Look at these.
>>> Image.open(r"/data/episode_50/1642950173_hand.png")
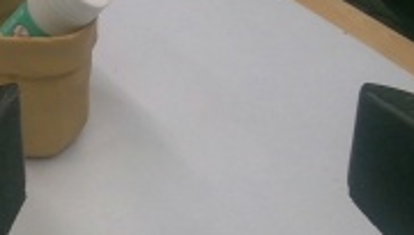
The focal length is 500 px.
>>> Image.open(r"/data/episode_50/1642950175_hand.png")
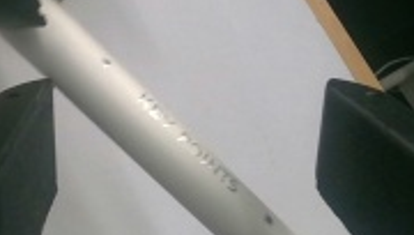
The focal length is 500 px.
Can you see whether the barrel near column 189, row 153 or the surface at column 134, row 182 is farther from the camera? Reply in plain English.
I'd go with the surface at column 134, row 182.
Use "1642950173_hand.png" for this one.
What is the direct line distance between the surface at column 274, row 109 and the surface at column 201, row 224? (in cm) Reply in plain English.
Just about 11.2 cm.
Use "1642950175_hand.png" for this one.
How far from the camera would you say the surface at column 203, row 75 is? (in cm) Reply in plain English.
29.2 cm.
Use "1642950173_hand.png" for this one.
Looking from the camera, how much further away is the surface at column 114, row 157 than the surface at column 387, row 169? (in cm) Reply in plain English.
My estimate is 17.3 cm.
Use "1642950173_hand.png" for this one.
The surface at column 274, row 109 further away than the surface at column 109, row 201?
yes
